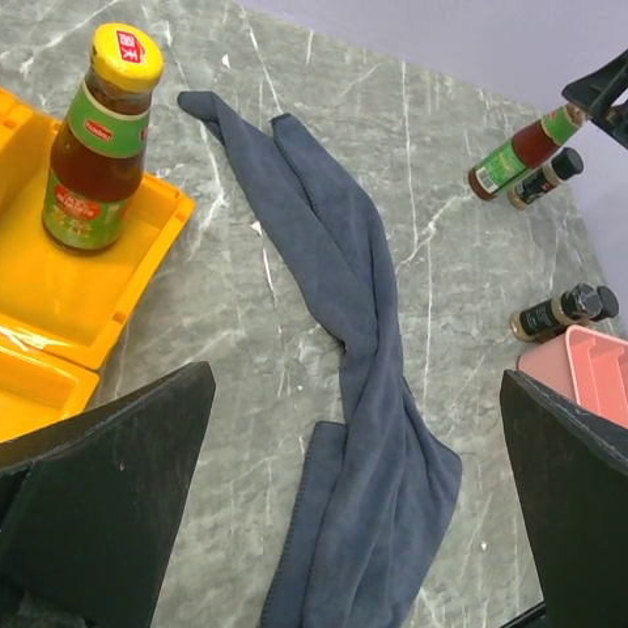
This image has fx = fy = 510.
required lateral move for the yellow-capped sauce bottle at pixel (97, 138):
Left
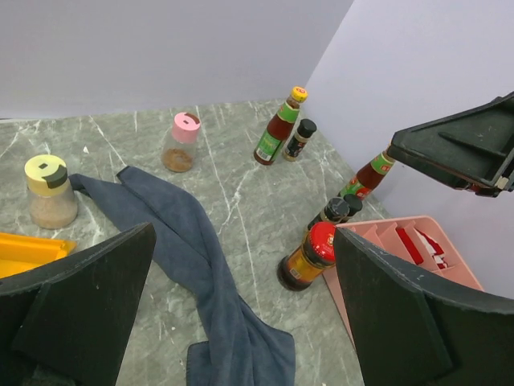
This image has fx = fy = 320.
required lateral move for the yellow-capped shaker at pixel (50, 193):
Left
